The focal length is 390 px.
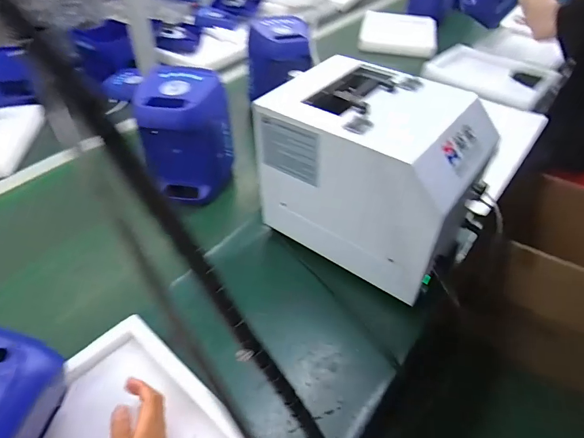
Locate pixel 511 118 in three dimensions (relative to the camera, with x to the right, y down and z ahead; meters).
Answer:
(0.651, -0.298, 1.156)

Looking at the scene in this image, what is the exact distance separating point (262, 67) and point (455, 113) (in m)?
0.603

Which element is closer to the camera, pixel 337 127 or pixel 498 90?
pixel 337 127

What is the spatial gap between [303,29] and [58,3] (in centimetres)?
99.6

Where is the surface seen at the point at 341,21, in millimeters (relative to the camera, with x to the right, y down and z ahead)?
(230, -913, 1801)

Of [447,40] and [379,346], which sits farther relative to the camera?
[447,40]

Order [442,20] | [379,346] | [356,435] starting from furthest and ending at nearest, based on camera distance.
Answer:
1. [442,20]
2. [379,346]
3. [356,435]

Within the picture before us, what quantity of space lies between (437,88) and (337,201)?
257 mm

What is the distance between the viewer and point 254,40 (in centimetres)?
105.2

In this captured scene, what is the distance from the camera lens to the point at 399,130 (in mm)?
576

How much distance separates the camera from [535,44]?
1.373 meters

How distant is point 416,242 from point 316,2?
5.534 ft

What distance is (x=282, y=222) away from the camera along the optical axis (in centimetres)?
75.2

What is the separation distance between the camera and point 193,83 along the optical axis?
2.591 ft

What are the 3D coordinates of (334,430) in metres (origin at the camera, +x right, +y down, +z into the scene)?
(0.058, 0.288, 0.530)

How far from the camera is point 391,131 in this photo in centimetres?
57.2

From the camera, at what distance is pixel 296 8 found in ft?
5.979

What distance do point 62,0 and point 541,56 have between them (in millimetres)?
1729

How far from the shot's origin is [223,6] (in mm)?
1782

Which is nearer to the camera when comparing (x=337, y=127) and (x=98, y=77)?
(x=337, y=127)

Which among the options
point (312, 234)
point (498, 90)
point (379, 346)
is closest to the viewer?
point (379, 346)

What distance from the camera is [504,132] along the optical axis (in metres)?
1.111

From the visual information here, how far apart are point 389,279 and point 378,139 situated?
231 millimetres
